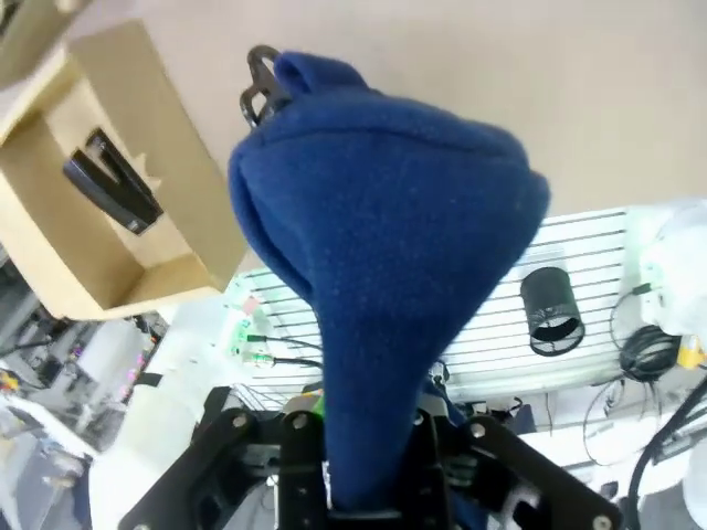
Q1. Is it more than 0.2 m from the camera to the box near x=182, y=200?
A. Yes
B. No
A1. A

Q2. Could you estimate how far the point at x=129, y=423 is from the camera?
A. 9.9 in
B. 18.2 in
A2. B

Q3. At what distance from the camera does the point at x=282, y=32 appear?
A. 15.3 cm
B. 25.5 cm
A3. B

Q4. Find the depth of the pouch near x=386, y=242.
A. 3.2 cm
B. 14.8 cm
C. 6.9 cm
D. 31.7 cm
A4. C

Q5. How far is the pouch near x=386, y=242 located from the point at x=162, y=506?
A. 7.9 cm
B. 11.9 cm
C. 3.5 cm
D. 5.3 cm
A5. A

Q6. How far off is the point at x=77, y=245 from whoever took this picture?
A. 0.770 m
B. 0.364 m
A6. B

